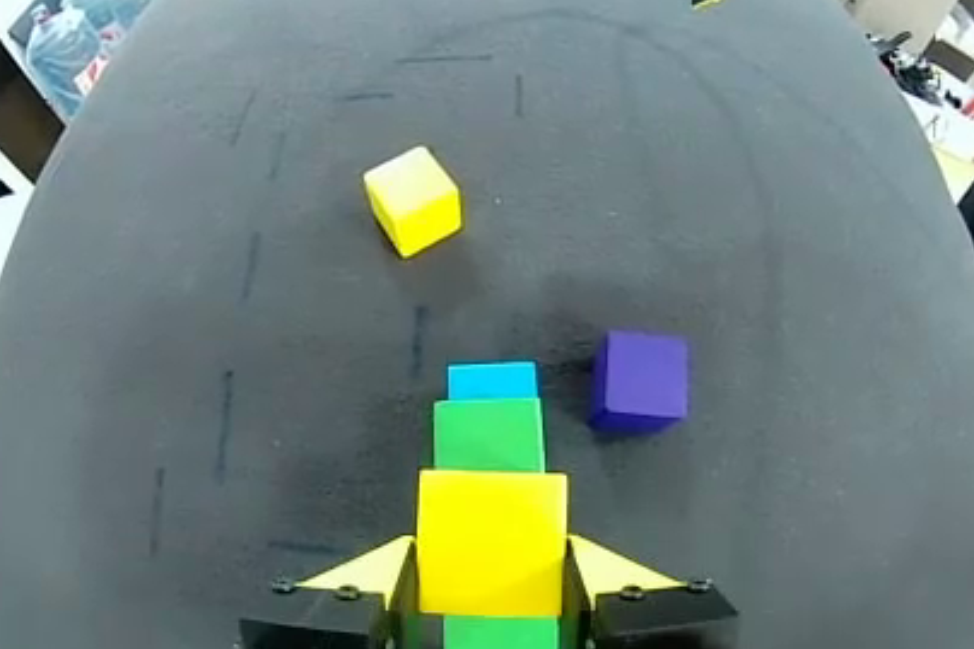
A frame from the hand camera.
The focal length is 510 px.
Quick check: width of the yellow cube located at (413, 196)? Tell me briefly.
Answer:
About 3.3 cm.
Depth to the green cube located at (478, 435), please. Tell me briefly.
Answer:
Approximately 13.8 cm.
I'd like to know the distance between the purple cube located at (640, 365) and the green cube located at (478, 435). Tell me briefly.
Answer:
Best guess: 7.1 cm.
